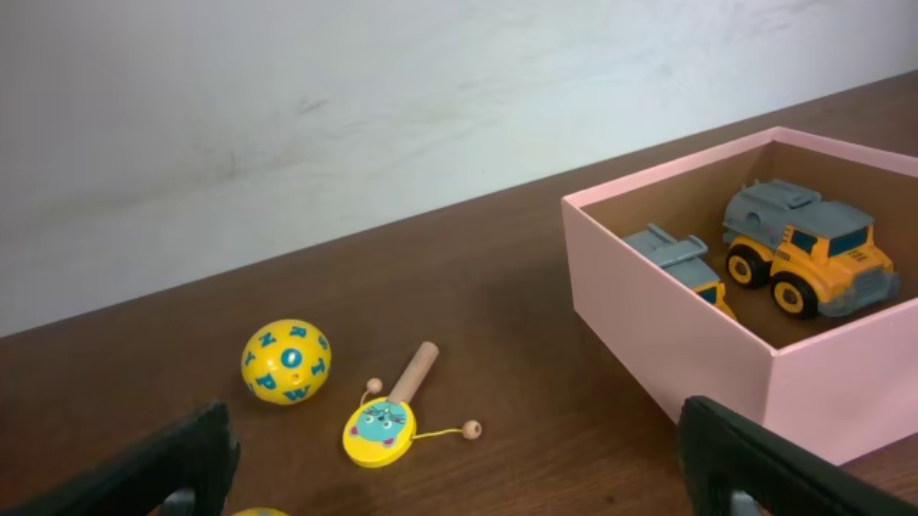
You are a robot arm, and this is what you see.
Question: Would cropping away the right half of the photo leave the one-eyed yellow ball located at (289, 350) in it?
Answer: yes

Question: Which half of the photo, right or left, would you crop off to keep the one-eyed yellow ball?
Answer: right

